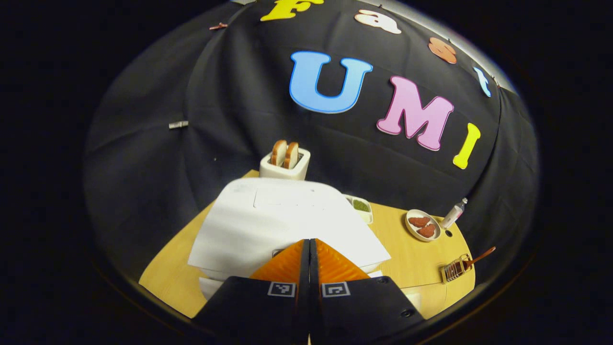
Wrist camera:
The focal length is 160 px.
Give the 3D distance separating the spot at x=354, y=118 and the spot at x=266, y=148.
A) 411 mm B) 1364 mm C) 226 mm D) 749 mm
A
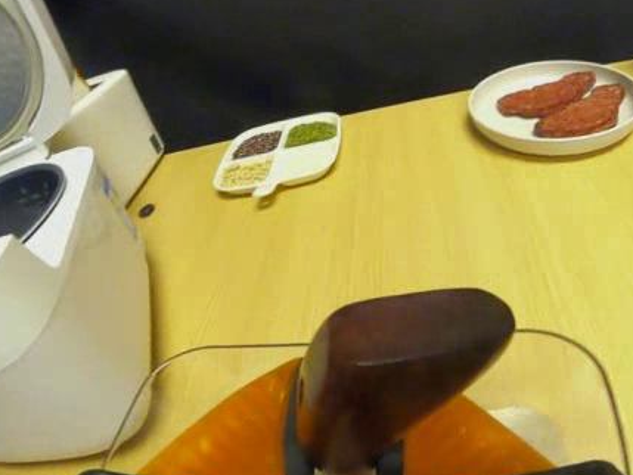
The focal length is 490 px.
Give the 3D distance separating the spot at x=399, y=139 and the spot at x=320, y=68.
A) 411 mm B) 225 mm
B
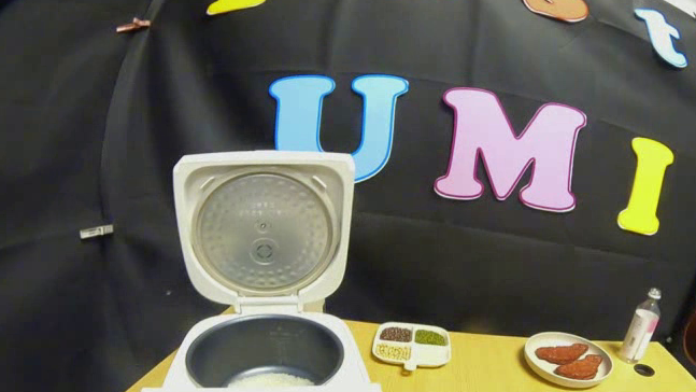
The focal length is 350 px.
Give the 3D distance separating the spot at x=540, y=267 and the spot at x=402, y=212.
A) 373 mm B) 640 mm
A
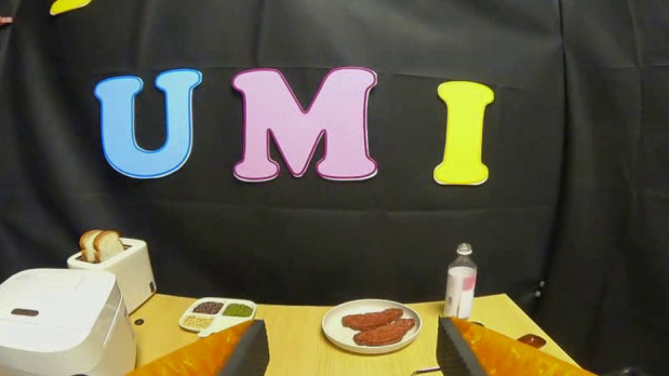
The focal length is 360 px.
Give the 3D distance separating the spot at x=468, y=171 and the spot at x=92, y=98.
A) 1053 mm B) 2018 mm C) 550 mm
A
